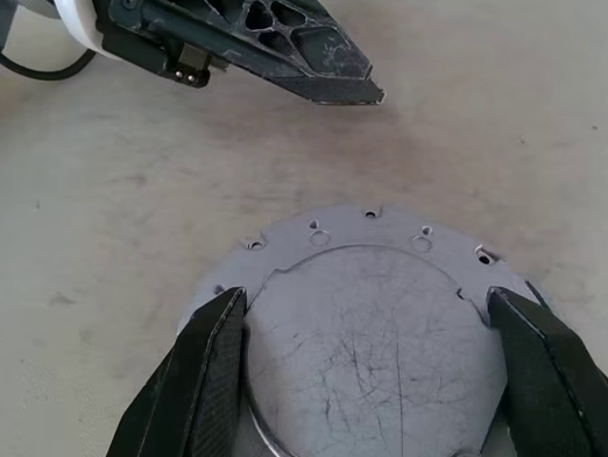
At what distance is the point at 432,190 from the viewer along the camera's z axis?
0.482 feet

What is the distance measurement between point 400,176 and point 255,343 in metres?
0.079

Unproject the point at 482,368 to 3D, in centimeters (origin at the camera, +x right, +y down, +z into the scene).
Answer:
(3.6, 2.8, 9.2)

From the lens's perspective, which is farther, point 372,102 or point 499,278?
point 372,102

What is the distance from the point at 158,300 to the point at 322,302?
2.35 inches

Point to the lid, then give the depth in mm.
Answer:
(370, 358), 95 mm

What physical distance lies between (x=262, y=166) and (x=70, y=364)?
0.086m

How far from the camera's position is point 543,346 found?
0.251ft

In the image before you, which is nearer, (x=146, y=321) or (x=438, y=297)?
(x=438, y=297)

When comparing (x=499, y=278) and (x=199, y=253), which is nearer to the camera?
(x=499, y=278)

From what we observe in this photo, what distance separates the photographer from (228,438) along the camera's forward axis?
8.5 centimetres

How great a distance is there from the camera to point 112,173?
6.94 inches

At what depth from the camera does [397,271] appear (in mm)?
107

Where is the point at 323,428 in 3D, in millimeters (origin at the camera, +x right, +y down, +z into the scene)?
(4, 39, 89)

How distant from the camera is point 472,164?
149 millimetres

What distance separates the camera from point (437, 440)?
8.6 centimetres

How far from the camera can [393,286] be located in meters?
0.104
